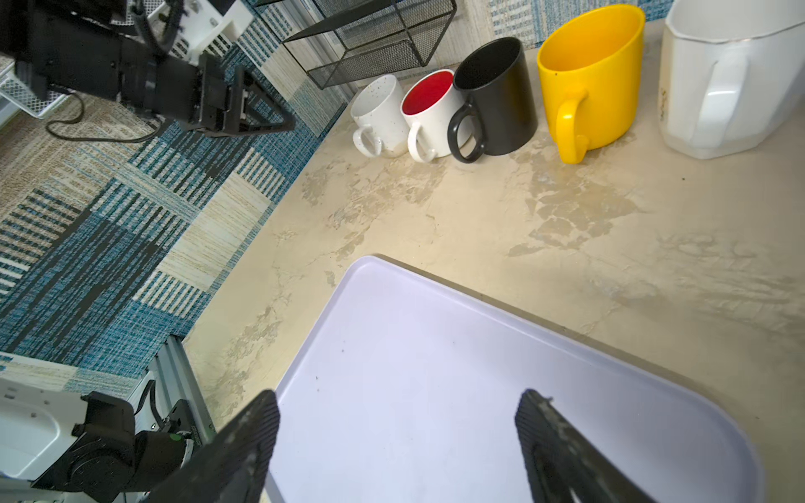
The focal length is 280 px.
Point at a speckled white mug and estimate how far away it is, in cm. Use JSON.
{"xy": [375, 112], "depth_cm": 43.0}
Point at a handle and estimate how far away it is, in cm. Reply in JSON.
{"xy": [571, 142], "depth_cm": 25.6}
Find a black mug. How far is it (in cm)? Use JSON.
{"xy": [493, 84], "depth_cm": 30.3}
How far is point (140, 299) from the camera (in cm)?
59.0
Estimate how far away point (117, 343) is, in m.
0.578
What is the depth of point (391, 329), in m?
0.329
